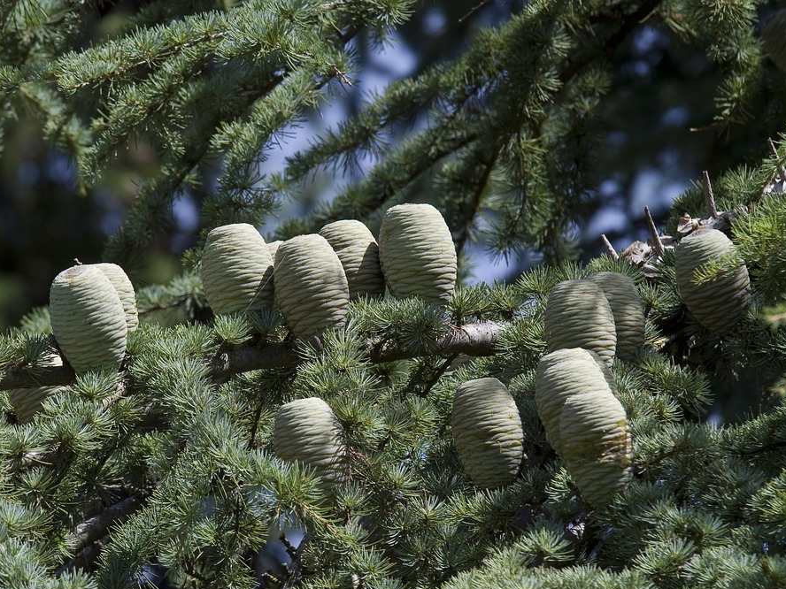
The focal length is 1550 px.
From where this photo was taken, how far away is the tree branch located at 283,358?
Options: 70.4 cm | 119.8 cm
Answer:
119.8 cm
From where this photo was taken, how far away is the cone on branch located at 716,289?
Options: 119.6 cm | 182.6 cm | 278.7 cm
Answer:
119.6 cm
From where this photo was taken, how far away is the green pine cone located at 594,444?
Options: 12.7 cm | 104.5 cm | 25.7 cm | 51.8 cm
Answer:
104.5 cm
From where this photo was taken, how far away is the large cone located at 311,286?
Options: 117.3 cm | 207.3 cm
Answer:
117.3 cm
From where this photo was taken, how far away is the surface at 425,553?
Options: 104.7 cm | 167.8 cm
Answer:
104.7 cm
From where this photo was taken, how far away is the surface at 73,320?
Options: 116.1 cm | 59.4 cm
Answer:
116.1 cm
